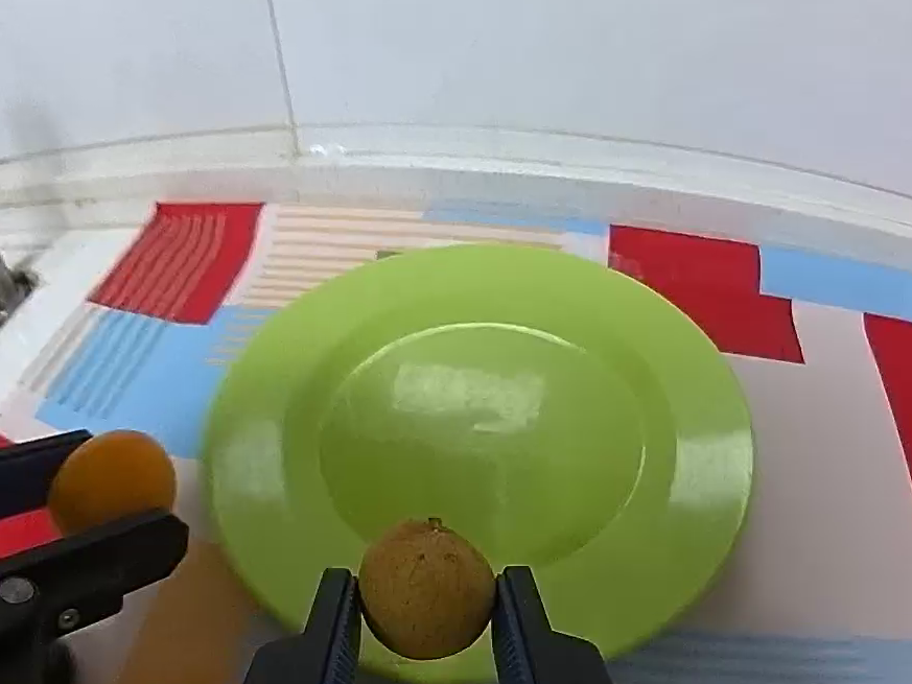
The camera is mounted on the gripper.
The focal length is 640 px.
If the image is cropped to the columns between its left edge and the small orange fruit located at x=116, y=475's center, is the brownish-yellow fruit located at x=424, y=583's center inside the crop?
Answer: no
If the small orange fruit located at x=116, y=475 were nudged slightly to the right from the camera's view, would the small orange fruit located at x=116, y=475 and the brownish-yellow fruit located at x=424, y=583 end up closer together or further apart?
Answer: closer together
